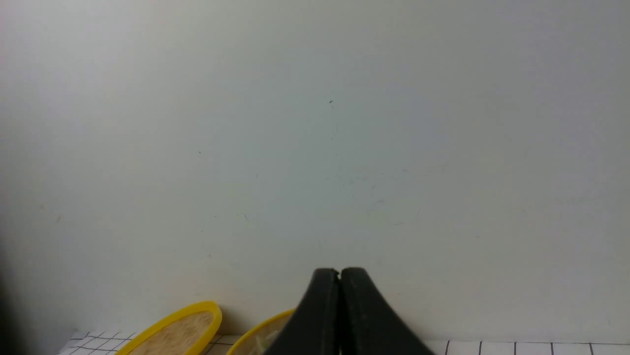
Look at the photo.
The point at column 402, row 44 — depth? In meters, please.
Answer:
About 0.526 m
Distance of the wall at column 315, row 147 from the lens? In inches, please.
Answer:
About 23.5 in
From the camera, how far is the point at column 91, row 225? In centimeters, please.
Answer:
About 76.2 cm
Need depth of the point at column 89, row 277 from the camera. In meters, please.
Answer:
About 0.803 m
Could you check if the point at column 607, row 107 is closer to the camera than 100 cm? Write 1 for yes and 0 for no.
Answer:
1
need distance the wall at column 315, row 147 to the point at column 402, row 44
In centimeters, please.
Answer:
About 17.1 cm
